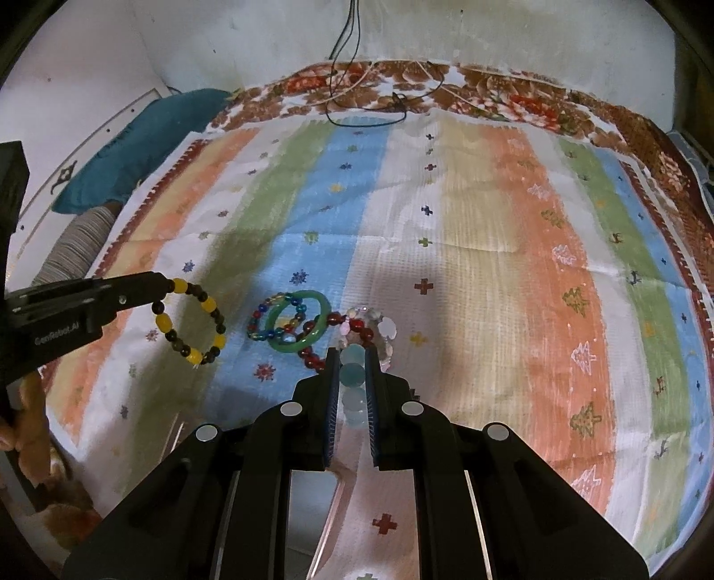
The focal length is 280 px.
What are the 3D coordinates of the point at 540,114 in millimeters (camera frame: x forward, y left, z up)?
(479, -480, 462)

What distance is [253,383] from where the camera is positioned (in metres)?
0.249

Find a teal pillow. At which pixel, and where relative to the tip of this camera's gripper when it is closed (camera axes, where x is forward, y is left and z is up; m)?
[143,138], offset (0.412, 0.642, 0.498)

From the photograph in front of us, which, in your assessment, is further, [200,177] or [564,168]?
[200,177]

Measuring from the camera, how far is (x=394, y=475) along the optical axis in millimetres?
186

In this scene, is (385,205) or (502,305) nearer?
(502,305)

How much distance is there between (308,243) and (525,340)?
0.276m

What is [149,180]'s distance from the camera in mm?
552

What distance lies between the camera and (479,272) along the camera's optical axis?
28.0cm

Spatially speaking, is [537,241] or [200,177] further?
[200,177]

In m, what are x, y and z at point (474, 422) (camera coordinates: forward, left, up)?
(0.201, -0.101, -0.112)

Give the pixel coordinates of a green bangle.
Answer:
(300, 327)

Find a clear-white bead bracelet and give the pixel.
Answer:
(386, 333)

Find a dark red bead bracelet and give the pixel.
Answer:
(353, 326)

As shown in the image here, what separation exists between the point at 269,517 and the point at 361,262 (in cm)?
28.3

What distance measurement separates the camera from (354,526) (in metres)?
0.163

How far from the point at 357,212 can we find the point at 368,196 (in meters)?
0.037

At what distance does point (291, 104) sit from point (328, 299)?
26.34 inches

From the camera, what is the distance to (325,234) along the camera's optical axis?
34.3 cm

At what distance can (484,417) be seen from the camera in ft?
0.661

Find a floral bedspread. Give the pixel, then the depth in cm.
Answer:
(513, 96), 50.7 cm

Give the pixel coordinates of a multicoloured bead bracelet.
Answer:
(263, 318)

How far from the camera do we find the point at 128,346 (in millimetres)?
284
